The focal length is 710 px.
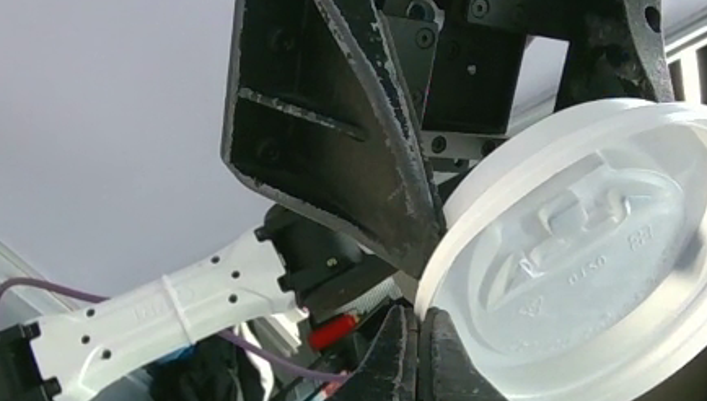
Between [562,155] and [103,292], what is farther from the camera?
[103,292]

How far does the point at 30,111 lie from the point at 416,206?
0.725 m

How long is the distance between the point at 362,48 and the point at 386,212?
0.039 metres

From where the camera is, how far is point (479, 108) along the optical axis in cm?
24.5

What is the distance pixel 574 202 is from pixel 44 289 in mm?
849

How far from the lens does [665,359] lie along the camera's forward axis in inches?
7.12

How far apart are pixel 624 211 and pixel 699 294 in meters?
0.036

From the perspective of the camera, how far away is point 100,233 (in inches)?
35.08

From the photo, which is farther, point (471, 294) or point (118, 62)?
point (118, 62)

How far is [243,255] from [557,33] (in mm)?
387

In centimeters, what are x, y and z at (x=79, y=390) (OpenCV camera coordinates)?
(-20.5, 14.3, 54.1)

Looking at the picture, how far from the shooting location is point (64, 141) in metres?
0.804

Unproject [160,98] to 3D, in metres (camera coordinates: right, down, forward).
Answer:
(-0.208, -0.110, 0.797)

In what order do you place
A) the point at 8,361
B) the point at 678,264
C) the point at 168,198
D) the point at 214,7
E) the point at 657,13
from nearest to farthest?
1. the point at 678,264
2. the point at 657,13
3. the point at 8,361
4. the point at 214,7
5. the point at 168,198

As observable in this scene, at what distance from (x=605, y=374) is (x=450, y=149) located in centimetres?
9.1

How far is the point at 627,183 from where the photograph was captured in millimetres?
160

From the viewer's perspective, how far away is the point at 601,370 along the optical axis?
18.5 cm

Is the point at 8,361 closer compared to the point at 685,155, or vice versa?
the point at 685,155

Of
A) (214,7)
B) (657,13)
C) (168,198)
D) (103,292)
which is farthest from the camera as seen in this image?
(103,292)

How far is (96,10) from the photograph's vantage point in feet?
2.378

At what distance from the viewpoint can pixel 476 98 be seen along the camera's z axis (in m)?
0.243

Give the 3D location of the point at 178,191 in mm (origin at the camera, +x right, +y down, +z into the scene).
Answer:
(-210, -10, 879)

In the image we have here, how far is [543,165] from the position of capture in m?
0.134
